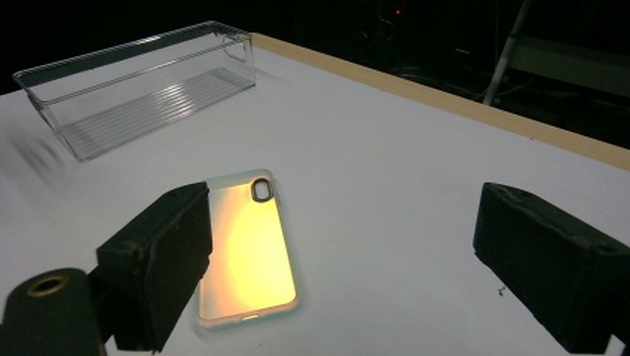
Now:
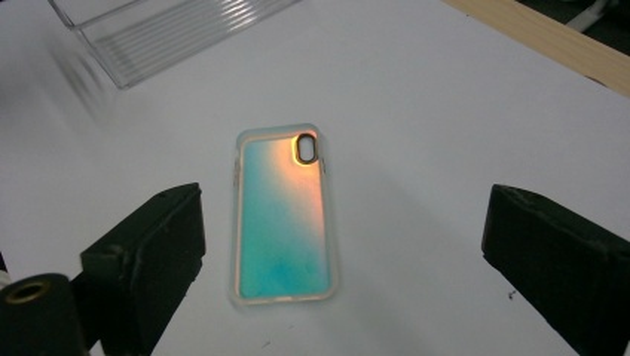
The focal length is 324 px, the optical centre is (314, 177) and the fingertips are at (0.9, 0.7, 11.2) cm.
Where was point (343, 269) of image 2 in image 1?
[307, 284]
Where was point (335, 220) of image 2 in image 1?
[294, 245]
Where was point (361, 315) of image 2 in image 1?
[330, 320]
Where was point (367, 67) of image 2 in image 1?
[309, 129]
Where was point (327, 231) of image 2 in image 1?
[289, 251]
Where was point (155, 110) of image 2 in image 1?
[115, 175]
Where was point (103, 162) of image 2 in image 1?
[58, 222]
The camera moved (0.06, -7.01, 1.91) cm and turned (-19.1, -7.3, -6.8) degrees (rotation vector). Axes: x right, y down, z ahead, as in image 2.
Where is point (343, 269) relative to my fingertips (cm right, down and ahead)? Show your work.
In image 1: (307, 284)
Lens distortion: small
With the camera's turn undone = (307, 284) rotated by (19.1, 7.3, 6.8) degrees = (342, 174)
Shift in y = 174 - 269 = -95 px
Pixels from centre = 174 - 177 = -3 px
Depth = (focal length * move down - pixels from centre * move ahead) / shift = (324 * (-7.01) - (-3) * 1.91) / (-95) = (-2271.24 - (-5.73)) / (-95) = -2265.51 / (-95) = 23.8 cm
Right of the camera = (x - centre x) * depth / focal length = (343 - 314) * 23.8 / 324 = 2.1 cm
Down from the camera = (y - centre y) * depth / focal length = (269 - 177) * 23.8 / 324 = 6.8 cm
From the fingertips = (right, down, depth) - fingertips = (2.1, 6.8, 23.8) - (0.9, 0.7, 11.2) = (1.2, 6.1, 12.6) cm
Would closing now pinch that exact spot? no
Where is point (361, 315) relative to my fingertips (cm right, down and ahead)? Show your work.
In image 1: (330, 320)
Lens distortion: small
With the camera's turn undone = (330, 320) rotated by (19.1, 7.3, 6.8) degrees = (359, 208)
Shift in y = 208 - 315 = -107 px
Pixels from centre = 208 - 177 = 31 px
Depth = (focal length * move down - pixels from centre * move ahead) / shift = (324 * (-7.01) - 31 * 1.91) / (-107) = (-2271.24 - 59.21) / (-107) = -2330.45 / (-107) = 21.8 cm
Right of the camera = (x - centre x) * depth / focal length = (361 - 314) * 21.8 / 324 = 3.2 cm
Down from the camera = (y - centre y) * depth / focal length = (315 - 177) * 21.8 / 324 = 9.3 cm
From the fingertips = (right, down, depth) - fingertips = (3.2, 9.3, 21.8) - (0.9, 0.7, 11.2) = (2.3, 8.6, 10.6) cm
Would closing now pinch that exact spot? no
